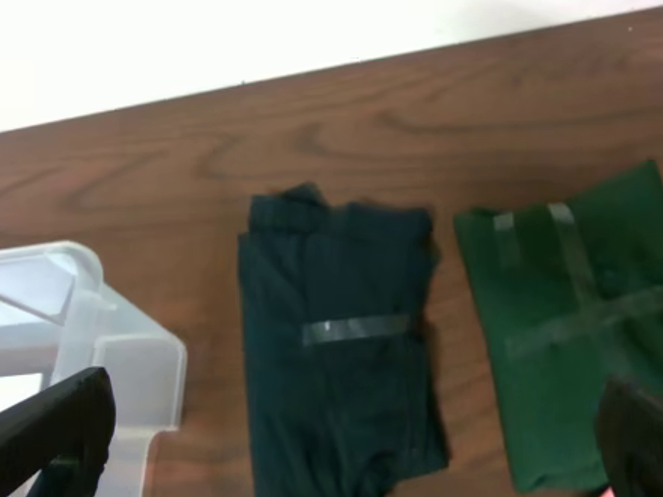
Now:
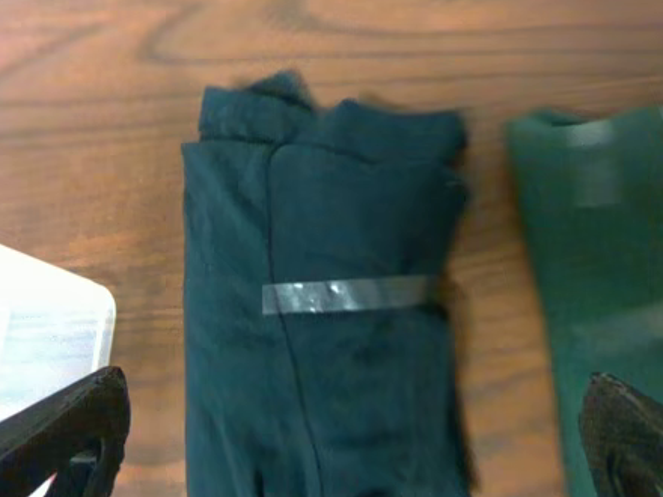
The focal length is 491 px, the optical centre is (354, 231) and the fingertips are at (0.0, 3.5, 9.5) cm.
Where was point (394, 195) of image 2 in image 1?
[385, 263]
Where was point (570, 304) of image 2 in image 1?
[498, 327]
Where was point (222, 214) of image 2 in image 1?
[270, 282]
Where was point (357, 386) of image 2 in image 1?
[369, 386]
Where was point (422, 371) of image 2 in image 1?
[410, 374]
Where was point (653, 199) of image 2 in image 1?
[542, 260]
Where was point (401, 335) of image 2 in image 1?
[396, 352]
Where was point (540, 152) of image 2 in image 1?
[476, 234]
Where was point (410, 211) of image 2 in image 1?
[396, 274]
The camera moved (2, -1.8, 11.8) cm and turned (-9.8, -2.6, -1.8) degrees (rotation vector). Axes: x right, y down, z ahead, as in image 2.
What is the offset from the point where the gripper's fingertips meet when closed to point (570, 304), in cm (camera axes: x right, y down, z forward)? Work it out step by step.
In image 1: (498, 327)
Lens distortion: small
With the camera's turn undone = (498, 327) rotated by (9.8, 2.6, 1.8) degrees = (518, 247)
Parallax in y = 247 - 304 = -57 px
Pixels from centre = 247 - 231 = 16 px
Depth = (focal length * move down - pixels from centre * move ahead) / parallax = (491 * (-1.8) - 16 * 11.8) / (-57) = (-883.8 - 188.8) / (-57) = -1072.6 / (-57) = 18.8 cm
Right of the camera = (x - centre x) * depth / focal length = (570 - 354) * 18.8 / 491 = 8.3 cm
Down from the camera = (y - centre y) * depth / focal length = (304 - 231) * 18.8 / 491 = 2.8 cm
Offset = (right, down, depth) - fingertips = (8.3, 2.8, 18.8) - (0.0, 3.5, 9.5) = (8.3, -0.7, 9.3) cm
Between the fingers? no
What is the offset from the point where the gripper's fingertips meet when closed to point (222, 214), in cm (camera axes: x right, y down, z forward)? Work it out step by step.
In image 1: (270, 282)
Lens distortion: small
With the camera's turn undone = (270, 282) rotated by (9.8, 2.6, 1.8) degrees = (293, 195)
Parallax in x = 293 - 222 = 71 px
Pixels from centre = 293 - 354 = -61 px
Depth = (focal length * move right - pixels from centre * move ahead) / parallax = (491 * 2 - (-61) * 11.8) / 71 = (982 - (-719.8)) / 71 = 1701.8 / 71 = 24.0 cm
Right of the camera = (x - centre x) * depth / focal length = (222 - 354) * 24.0 / 491 = -6.5 cm
Down from the camera = (y - centre y) * depth / focal length = (214 - 231) * 24.0 / 491 = -0.8 cm
Offset = (right, down, depth) - fingertips = (-6.5, -0.8, 24.0) - (0.0, 3.5, 9.5) = (-6.5, -4.3, 14.5) cm
Between the fingers? no
